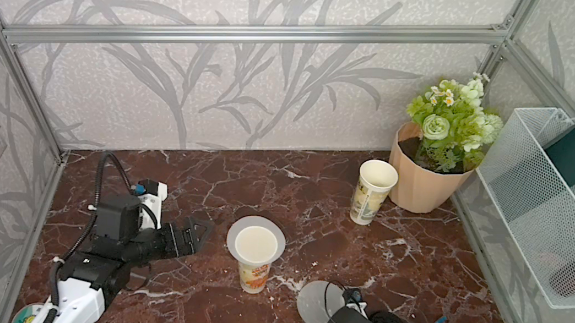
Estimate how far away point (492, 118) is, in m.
0.877
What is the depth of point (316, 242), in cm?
103.1
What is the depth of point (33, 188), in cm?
115.6
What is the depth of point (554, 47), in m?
0.854
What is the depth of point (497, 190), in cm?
87.8
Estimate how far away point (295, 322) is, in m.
0.899
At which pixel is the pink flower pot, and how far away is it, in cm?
(415, 186), 99.3 cm
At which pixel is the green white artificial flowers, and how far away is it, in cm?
(456, 127), 87.9 cm
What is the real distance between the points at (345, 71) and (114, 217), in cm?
75.2
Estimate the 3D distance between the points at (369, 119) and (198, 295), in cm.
70.7
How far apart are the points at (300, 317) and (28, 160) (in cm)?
83.6
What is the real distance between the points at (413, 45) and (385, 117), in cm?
23.2
